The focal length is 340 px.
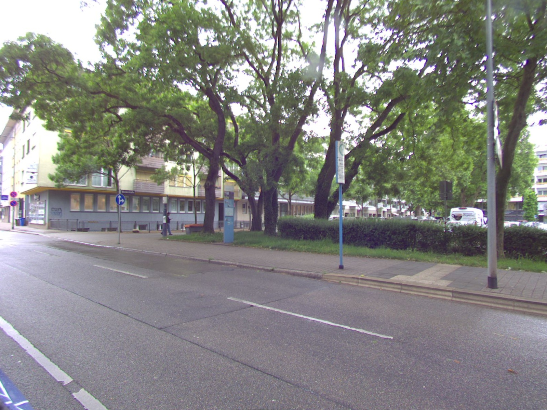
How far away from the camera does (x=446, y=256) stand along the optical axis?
38.1 ft

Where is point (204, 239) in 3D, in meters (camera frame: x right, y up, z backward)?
(-3.66, -1.77, -17.95)

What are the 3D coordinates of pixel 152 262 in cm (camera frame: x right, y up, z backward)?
(-403, -188, -1131)

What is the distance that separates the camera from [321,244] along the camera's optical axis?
45.3 feet

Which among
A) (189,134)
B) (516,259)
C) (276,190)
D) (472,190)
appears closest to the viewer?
(516,259)

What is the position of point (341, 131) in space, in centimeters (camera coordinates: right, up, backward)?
(393, 420, -2003)

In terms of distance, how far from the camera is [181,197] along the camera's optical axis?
4256 cm

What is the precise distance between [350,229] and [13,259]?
41.9 feet

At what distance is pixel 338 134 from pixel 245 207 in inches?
1363

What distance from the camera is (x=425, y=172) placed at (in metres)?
26.1

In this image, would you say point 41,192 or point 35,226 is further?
point 35,226

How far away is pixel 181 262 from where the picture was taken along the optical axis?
11.4 meters

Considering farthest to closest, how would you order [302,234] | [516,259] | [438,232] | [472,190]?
[472,190] → [302,234] → [438,232] → [516,259]

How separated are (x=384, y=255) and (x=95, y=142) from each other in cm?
1920

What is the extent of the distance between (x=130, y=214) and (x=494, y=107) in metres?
37.1

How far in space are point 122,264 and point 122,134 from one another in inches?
630

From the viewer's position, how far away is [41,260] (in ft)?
36.2

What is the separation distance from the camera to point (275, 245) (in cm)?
1451

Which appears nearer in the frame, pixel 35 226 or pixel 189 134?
pixel 189 134

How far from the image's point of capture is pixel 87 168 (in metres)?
25.0

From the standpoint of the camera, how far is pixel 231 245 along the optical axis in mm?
15733

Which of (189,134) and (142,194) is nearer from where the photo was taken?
(189,134)

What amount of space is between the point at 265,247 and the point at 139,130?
11.2 meters
